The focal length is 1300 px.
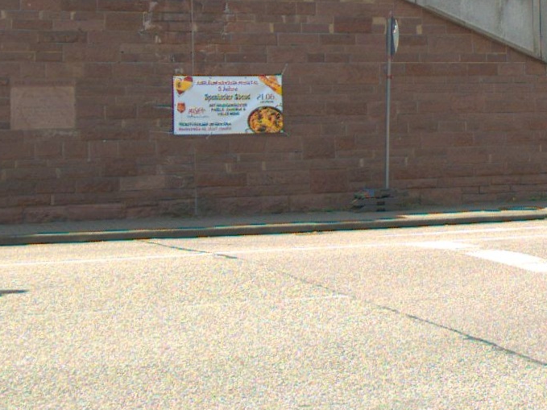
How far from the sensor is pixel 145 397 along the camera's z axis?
274 inches

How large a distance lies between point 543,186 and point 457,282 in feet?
37.7

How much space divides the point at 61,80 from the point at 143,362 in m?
12.3

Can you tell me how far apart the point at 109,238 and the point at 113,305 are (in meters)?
7.67

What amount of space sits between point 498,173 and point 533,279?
10.9m

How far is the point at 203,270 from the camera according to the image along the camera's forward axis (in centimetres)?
1217

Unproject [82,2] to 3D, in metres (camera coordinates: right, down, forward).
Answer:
(-2.79, -2.87, 19.66)

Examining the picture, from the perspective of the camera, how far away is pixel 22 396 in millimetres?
6976

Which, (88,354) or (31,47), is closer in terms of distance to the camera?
(88,354)

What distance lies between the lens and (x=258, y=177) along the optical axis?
20.5m

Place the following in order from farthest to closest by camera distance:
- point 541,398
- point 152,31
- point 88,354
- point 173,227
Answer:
point 152,31 > point 173,227 > point 88,354 > point 541,398

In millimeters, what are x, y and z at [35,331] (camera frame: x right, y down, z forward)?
(-1566, 796, 9140)

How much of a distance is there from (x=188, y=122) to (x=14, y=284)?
29.0 feet

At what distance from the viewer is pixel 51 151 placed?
1963cm

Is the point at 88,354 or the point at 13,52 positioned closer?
the point at 88,354

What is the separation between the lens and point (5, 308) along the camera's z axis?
10.3 metres

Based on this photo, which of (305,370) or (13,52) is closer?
(305,370)

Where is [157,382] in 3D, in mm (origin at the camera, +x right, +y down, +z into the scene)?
(-614, 906, 7310)

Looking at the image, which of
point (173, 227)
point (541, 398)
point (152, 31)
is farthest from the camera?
point (152, 31)

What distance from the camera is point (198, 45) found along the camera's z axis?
793 inches

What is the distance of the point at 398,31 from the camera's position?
2030 cm

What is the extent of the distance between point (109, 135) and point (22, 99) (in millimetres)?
1306

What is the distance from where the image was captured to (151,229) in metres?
18.1
